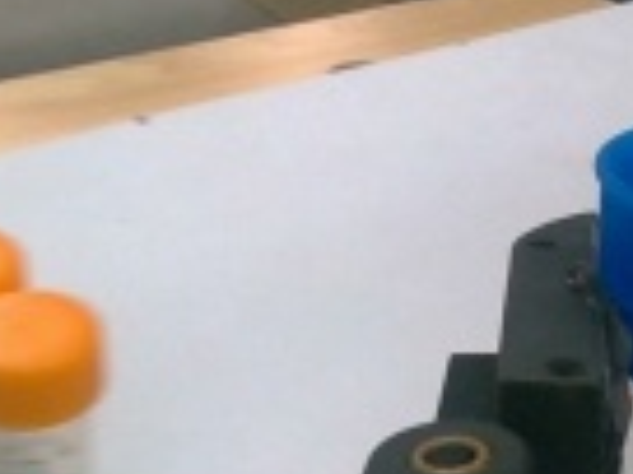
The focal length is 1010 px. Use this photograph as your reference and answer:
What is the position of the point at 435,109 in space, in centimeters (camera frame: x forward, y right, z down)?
(52.2, 6.2, -6.6)

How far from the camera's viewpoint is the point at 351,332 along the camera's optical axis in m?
0.37

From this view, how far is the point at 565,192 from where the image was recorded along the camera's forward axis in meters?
0.46

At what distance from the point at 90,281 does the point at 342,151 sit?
5.47 inches

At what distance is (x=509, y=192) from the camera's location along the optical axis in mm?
454

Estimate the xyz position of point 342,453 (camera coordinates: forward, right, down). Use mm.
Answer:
(317, 9, 67)

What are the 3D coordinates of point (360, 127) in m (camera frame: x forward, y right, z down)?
(0.501, 0.023, -0.053)

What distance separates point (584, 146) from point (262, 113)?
15.7 cm

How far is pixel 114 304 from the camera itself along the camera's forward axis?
379 millimetres

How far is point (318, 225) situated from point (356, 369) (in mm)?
91

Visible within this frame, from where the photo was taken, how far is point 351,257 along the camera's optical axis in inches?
16.04

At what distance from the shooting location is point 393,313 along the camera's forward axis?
1.237ft

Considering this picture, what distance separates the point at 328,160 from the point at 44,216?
0.12m

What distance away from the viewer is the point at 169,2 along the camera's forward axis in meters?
2.35

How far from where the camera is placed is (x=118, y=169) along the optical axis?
0.46 m

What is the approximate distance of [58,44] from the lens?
2131 millimetres

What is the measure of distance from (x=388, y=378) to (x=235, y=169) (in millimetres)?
150
